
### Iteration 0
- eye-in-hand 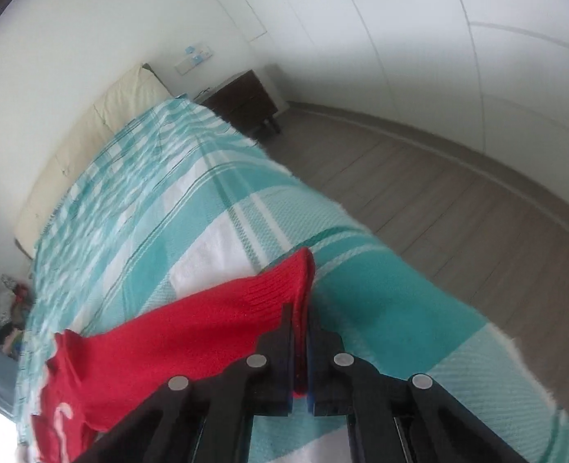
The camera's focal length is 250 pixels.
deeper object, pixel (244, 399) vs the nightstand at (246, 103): The nightstand at (246, 103).

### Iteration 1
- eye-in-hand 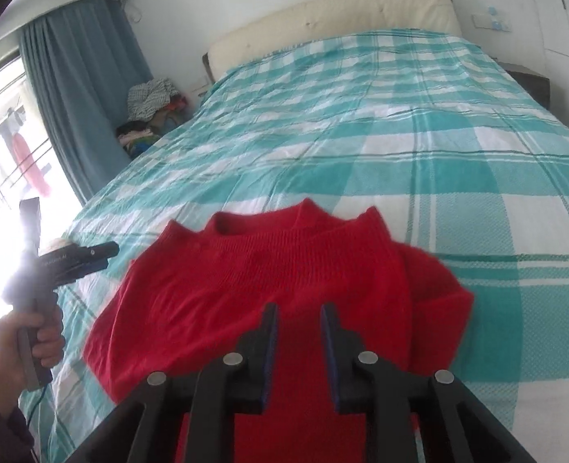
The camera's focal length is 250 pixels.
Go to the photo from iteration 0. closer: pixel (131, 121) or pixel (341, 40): Pixel (341, 40).
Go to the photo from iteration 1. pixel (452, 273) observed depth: 15.6 cm.
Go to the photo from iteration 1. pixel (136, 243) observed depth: 39.2 cm.
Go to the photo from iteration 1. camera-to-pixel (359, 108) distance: 50.8 cm.
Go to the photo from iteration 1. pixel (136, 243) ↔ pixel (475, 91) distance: 80.2 cm.
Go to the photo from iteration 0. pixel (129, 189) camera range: 66.5 cm.
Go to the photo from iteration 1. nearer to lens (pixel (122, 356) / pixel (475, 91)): Pixel (122, 356).
